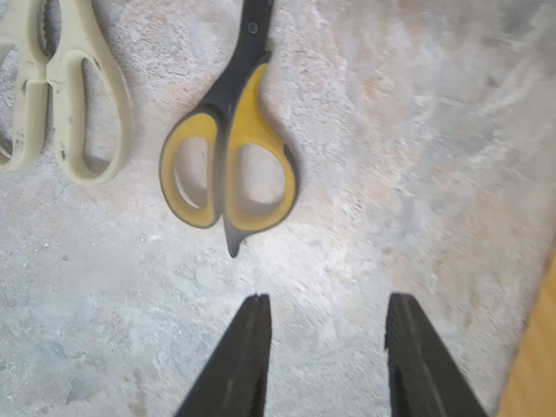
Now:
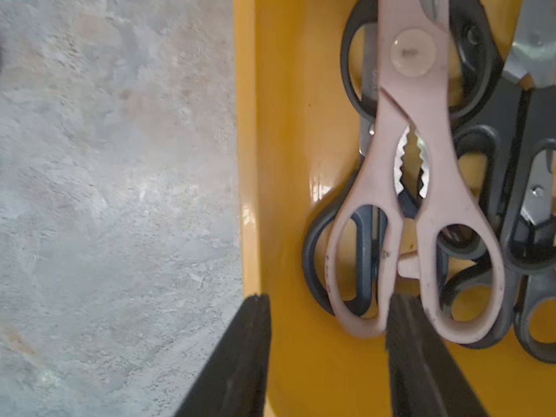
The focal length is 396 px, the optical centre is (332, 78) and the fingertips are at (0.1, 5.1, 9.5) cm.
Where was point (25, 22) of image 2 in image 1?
[329, 175]
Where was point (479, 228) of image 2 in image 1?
out of view
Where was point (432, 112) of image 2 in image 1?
out of view
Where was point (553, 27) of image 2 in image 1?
out of view
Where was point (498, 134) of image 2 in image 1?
out of view
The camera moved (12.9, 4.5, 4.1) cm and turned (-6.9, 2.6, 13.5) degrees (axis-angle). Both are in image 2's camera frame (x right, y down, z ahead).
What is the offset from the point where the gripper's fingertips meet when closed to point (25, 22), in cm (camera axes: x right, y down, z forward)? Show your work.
Same point in image 1: (329, 175)
Lens distortion: small
With the camera's turn undone = (329, 175) rotated by (6.9, -2.6, -13.5) degrees = (328, 126)
Disparity in x = 328 - 25 = 303 px
Pixels from centre = 328 - 332 = -4 px
Depth = (focal length · move right - pixels from centre · move ahead) / disparity = (396 · 12.9 - (-4) · 4.1) / 303 = (5108.4 - (-16.4)) / 303 = 5124.8 / 303 = 16.9 cm
Right of the camera ≈ -13.1 cm
Down from the camera ≈ -2.2 cm
Offset = (right, down, depth) - fingertips = (-13.1, -2.2, 16.9) - (0.1, 5.1, 9.5) = (-13.2, -7.3, 7.4) cm
Would the fingertips close on that exact spot? no
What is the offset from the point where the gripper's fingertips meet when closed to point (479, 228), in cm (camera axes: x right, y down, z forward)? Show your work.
Same point in image 1: out of view, so can't triangulate
Depth ≈ 15.7 cm
Right of the camera ≈ 5.9 cm
Down from the camera ≈ 5.6 cm
Offset = (right, down, depth) - fingertips = (5.9, 5.6, 15.7) - (0.1, 5.1, 9.5) = (5.8, 0.5, 6.2) cm
Would the fingertips close on that exact spot? no
